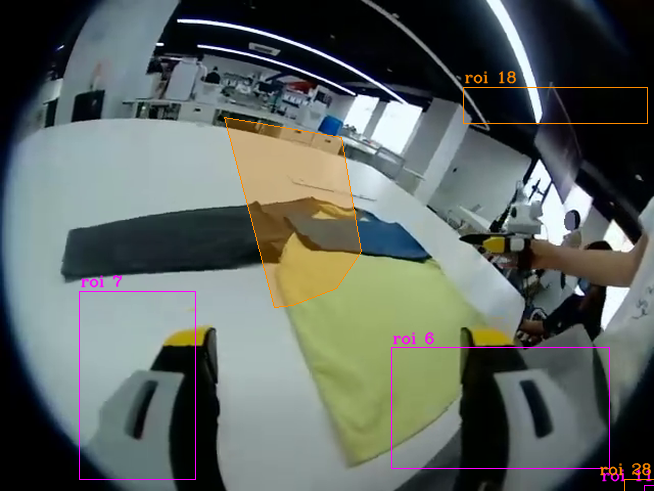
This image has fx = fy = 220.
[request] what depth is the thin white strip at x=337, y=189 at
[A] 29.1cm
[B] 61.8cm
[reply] B
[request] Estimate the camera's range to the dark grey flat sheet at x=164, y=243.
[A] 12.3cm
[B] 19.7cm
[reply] B
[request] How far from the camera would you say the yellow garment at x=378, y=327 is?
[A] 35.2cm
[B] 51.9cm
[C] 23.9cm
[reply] C
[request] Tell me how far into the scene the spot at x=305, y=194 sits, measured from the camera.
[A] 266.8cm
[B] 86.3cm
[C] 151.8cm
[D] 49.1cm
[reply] D
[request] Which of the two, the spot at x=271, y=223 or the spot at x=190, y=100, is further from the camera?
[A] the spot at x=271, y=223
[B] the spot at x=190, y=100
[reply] B
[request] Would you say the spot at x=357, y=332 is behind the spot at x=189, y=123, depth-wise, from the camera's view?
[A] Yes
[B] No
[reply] B
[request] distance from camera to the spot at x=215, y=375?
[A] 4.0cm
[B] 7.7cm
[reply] B
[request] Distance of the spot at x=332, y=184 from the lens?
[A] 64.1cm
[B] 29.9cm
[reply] A
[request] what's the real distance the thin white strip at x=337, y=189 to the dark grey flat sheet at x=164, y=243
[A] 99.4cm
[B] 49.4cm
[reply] B
